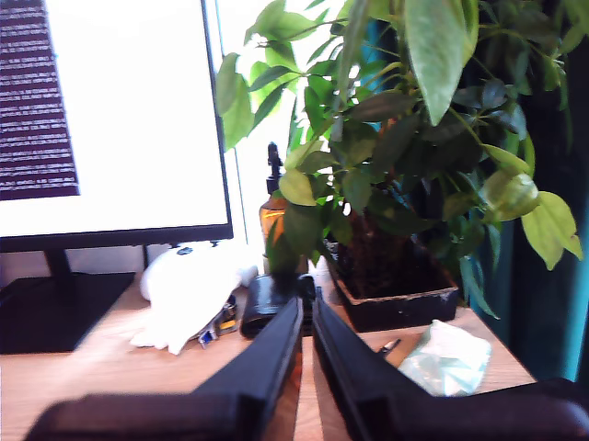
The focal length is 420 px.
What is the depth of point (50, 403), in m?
0.393
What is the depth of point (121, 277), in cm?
61.9
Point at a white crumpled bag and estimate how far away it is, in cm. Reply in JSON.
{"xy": [447, 359], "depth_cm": 37.7}
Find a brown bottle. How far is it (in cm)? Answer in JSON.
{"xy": [273, 216], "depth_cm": 53.2}
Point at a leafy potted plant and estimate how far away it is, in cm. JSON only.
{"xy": [405, 156], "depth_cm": 39.5}
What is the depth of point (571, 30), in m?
0.339
